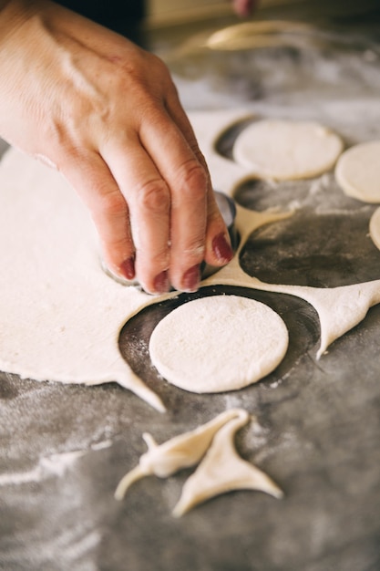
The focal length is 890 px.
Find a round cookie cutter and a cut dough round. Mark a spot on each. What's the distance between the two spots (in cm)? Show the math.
Round cookie cutter: at (205, 267), depth ≈ 43.9 cm
Cut dough round: at (219, 343), depth ≈ 40.6 cm
Offset in the image plane ≈ 3.6 cm
Depth offset = 43.9 − 40.6 = 3.3 cm
Distance = √(offset in the image plane² + depth offset²) = √(3.6² + 3.3²) = 4.9 cm
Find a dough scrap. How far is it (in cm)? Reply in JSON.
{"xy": [211, 465], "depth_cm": 36.3}
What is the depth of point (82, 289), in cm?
44.4
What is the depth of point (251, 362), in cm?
39.6
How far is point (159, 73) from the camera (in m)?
0.412
